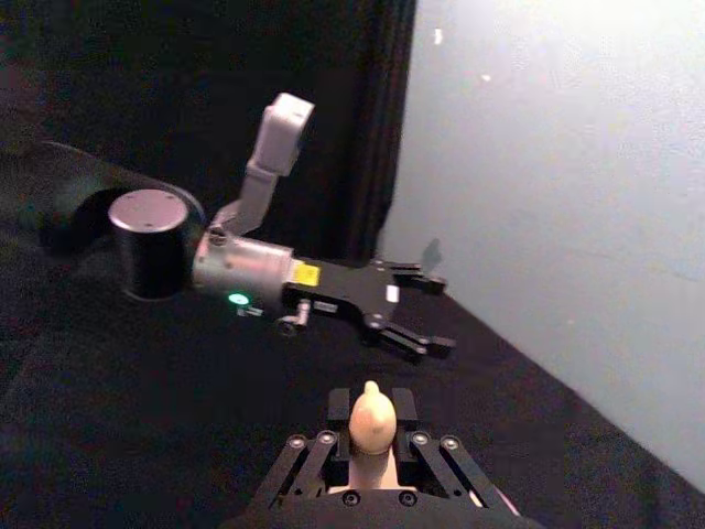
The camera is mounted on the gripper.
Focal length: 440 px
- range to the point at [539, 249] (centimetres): 59.6
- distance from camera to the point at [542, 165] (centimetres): 59.2
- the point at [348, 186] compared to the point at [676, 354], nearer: point at [676, 354]
